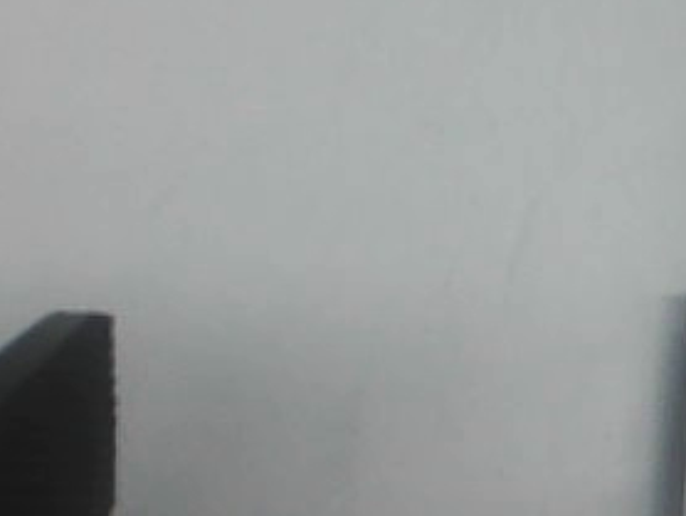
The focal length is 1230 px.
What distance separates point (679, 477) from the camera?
13.58 inches

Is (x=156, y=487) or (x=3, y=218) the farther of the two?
(x=156, y=487)

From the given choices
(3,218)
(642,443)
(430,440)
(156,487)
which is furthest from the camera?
(642,443)

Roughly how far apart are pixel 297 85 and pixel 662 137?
108mm

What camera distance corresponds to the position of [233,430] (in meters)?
0.281

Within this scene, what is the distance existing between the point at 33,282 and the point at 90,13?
0.178 feet

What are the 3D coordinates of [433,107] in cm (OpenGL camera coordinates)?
(2.1, 3.5, -28.9)

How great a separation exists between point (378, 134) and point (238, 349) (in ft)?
0.186

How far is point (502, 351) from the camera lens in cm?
31.0

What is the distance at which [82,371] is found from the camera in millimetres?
113

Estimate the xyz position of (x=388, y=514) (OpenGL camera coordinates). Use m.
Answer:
(0.011, -0.059, -0.302)

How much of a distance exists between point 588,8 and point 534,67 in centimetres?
2.2

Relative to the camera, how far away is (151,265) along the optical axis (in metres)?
0.265

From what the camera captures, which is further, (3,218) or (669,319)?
(669,319)

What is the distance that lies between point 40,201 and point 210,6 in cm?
5.2

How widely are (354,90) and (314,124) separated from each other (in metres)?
0.012

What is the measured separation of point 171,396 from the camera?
27.3 cm

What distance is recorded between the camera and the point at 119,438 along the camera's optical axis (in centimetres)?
26.9

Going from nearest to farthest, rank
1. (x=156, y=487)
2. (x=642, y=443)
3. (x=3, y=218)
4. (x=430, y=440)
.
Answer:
(x=3, y=218) → (x=156, y=487) → (x=430, y=440) → (x=642, y=443)

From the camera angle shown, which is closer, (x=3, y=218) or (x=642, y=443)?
(x=3, y=218)

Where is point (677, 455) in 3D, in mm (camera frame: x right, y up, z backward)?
(92, -54, -343)

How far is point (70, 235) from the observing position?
0.841 feet

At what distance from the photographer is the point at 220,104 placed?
0.265 metres
